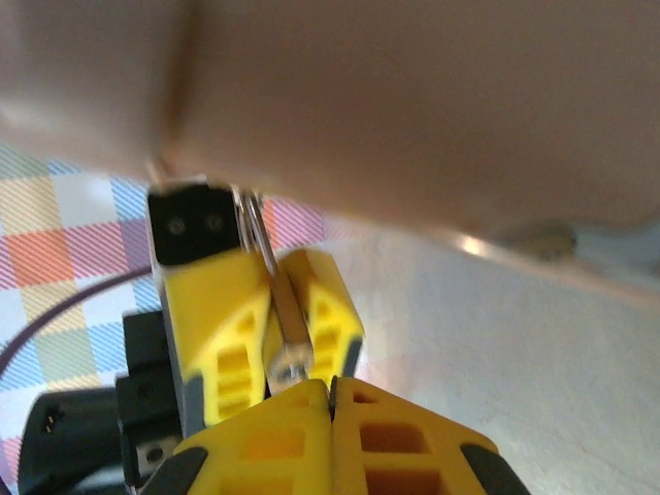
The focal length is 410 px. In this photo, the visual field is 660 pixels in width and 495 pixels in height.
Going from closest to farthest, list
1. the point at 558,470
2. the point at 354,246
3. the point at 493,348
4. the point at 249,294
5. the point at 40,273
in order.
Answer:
the point at 249,294, the point at 558,470, the point at 493,348, the point at 354,246, the point at 40,273

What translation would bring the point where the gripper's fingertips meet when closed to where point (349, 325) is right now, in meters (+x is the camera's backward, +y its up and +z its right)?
(-0.038, 0.011, 0.006)

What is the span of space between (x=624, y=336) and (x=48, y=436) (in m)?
0.26

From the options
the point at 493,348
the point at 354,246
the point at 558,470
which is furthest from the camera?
the point at 354,246

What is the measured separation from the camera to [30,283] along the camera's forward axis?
0.67m

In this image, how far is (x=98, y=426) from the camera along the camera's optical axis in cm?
20.4

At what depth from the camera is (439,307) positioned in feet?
0.97

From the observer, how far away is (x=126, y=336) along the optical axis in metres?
0.17

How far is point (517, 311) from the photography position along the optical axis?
0.21 metres

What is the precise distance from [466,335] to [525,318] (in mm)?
66

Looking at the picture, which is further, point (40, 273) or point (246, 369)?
point (40, 273)

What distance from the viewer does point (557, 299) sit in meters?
0.18

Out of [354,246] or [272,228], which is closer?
[354,246]

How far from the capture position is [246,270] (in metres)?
0.11

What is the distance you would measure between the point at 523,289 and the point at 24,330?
30.85 inches

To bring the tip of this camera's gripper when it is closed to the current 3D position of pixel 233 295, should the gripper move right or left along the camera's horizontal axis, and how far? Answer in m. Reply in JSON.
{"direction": "left", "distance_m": 0.027}

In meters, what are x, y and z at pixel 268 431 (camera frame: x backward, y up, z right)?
(-0.072, -0.032, -0.010)

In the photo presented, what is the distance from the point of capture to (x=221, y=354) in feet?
0.38

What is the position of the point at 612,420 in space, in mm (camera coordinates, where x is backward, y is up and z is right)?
(-159, -68, 113)

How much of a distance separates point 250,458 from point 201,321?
5.3cm

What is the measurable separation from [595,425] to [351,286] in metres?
0.40

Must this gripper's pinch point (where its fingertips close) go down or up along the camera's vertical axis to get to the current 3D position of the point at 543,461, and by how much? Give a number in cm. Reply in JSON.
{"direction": "down", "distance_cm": 7.3}

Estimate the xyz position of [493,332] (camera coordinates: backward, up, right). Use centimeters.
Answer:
(-23.1, -4.8, 9.6)

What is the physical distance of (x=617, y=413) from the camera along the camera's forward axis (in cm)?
15.6

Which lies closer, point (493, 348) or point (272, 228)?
point (493, 348)

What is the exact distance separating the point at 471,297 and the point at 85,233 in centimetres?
65.8

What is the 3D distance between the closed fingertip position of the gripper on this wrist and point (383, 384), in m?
0.41
